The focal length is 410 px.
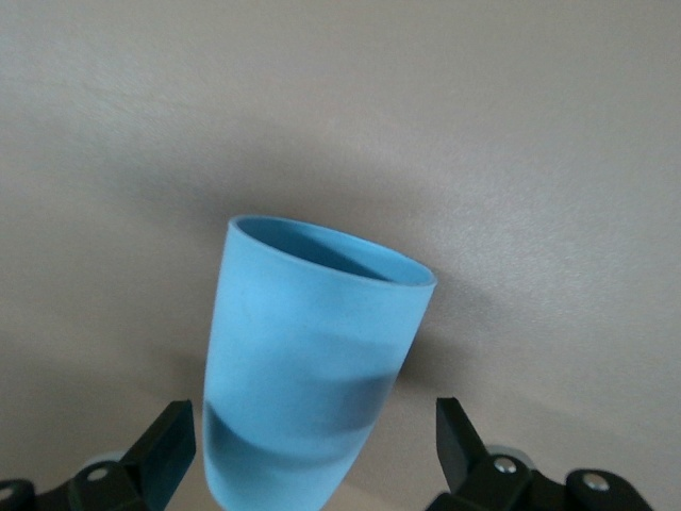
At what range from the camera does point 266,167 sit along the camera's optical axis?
0.195 meters

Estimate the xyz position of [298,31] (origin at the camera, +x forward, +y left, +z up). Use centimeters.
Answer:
(18.8, 2.1, 10.4)

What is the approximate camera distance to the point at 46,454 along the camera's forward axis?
0.220 metres

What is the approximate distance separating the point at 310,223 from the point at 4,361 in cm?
18.2

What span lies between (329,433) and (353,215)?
96 millimetres

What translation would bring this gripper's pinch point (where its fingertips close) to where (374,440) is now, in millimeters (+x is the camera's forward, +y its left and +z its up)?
(36, -26, -29)

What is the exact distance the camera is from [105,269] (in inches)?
8.19

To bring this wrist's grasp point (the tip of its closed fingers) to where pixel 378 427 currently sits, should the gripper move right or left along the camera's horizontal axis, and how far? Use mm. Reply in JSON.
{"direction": "right", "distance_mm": 28}

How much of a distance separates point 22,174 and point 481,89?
22.9cm

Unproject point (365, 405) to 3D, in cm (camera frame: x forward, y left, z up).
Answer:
(14.1, -0.8, -5.1)

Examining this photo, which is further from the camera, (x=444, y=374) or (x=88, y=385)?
(x=88, y=385)

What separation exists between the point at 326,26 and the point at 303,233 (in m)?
0.096

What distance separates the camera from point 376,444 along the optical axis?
20.0 centimetres

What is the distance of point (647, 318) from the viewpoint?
182 millimetres

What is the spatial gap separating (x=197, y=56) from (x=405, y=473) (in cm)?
22.4

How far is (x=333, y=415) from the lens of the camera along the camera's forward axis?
13.5 centimetres

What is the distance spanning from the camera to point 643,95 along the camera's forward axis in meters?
0.175

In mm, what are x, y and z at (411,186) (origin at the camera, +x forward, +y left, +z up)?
(188, -31, 32)

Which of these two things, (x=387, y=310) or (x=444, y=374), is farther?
(x=444, y=374)

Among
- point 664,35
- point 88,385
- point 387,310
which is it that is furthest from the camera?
point 88,385

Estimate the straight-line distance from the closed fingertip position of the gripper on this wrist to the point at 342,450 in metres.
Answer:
0.024

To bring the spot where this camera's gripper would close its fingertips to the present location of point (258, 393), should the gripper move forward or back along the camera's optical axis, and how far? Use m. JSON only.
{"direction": "back", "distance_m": 0.031}

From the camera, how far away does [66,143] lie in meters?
0.205

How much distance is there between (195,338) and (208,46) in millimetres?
141

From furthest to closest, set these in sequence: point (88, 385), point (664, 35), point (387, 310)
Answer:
point (88, 385), point (664, 35), point (387, 310)

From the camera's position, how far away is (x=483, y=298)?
189 millimetres
